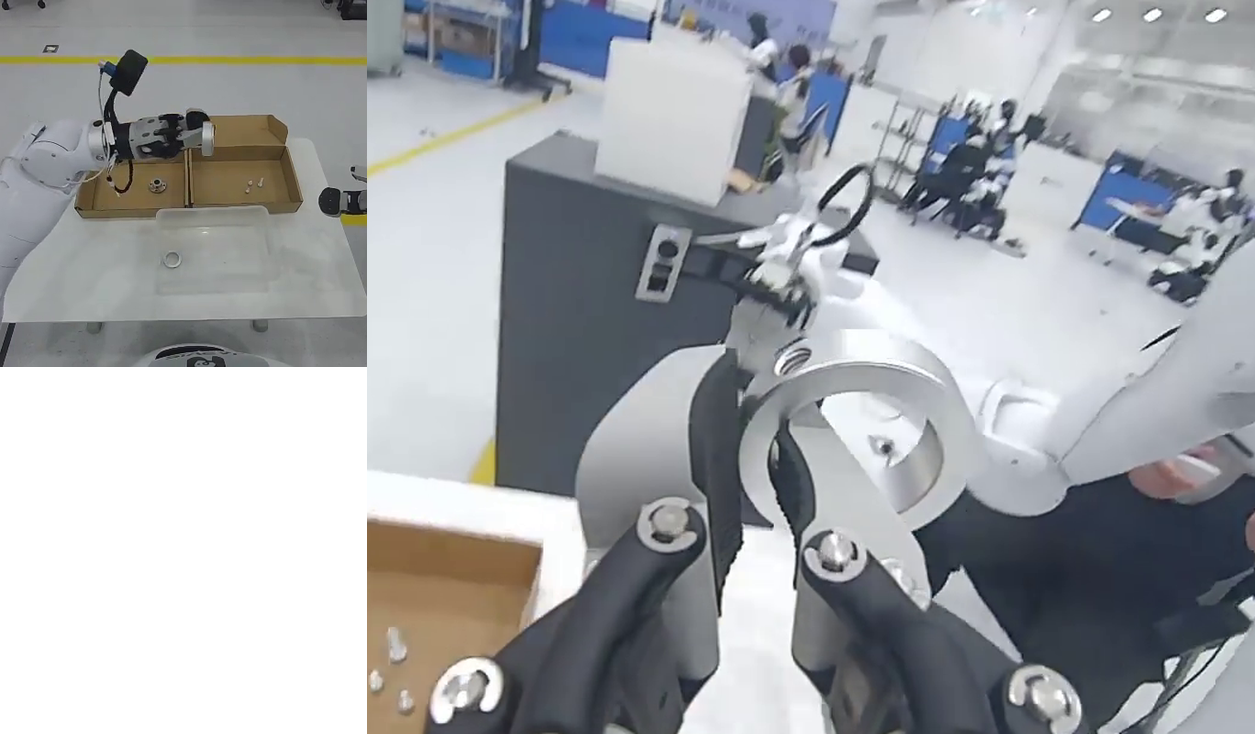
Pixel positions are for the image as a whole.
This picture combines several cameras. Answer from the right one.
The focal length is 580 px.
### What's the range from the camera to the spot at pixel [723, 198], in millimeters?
1207 mm

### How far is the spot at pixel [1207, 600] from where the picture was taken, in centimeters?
98.2 cm

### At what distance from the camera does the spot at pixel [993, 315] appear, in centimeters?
423.9 cm

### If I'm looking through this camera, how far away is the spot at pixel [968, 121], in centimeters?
553.4 cm

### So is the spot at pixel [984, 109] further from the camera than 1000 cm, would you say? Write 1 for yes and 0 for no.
0

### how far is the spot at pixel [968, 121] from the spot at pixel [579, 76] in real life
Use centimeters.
407.4 cm

